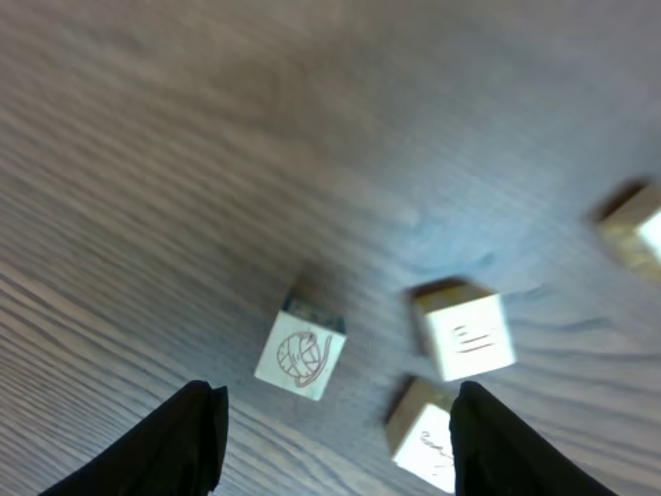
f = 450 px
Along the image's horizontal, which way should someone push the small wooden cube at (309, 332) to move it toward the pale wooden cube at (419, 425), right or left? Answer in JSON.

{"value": "right"}

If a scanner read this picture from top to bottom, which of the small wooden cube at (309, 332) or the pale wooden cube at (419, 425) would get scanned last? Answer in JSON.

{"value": "the pale wooden cube"}

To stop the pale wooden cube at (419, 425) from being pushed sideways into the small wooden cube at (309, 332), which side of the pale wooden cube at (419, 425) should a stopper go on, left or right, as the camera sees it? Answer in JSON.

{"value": "left"}

